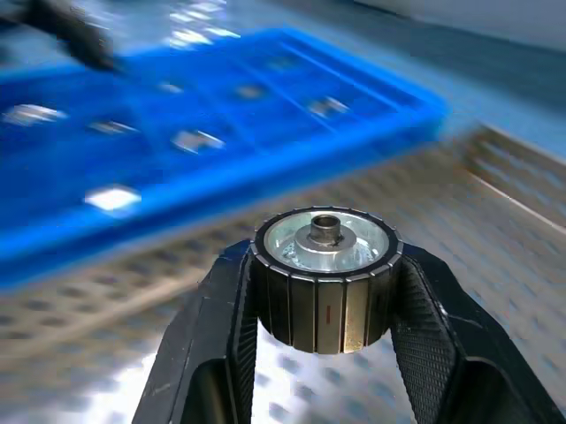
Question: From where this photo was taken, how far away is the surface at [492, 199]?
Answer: 24.2 centimetres

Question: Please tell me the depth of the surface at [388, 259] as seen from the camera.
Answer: 7.7 centimetres

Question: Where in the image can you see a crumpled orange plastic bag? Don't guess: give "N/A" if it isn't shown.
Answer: N/A

